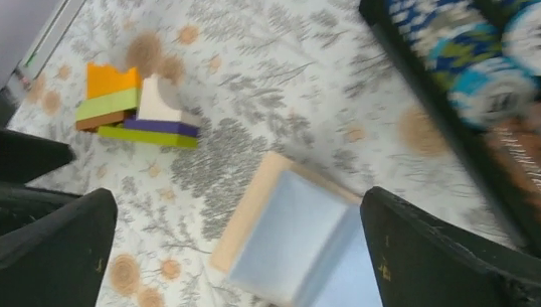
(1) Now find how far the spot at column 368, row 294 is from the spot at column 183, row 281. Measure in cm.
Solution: That's roughly 16.5 cm.
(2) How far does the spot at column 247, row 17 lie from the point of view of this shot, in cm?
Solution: Around 38.7 cm.
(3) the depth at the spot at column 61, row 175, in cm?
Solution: Depth: 46.5 cm.
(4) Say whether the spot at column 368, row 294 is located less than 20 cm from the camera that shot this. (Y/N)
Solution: N.
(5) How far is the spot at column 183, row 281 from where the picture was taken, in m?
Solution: I'd estimate 0.387 m.
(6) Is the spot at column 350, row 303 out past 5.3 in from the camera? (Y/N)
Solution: Y.
